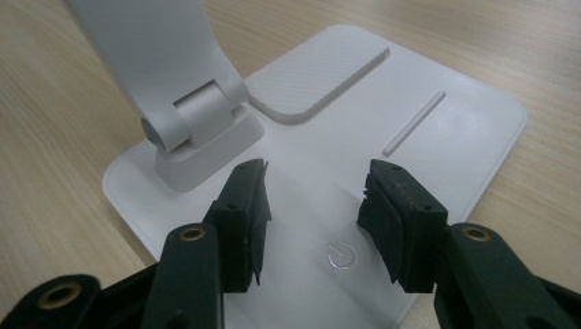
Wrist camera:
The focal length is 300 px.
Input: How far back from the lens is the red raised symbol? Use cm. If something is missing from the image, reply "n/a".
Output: n/a
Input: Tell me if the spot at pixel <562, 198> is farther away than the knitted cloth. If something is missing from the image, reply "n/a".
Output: n/a
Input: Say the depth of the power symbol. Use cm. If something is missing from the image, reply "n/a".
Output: 10.1
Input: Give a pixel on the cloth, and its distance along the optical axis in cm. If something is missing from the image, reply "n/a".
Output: n/a
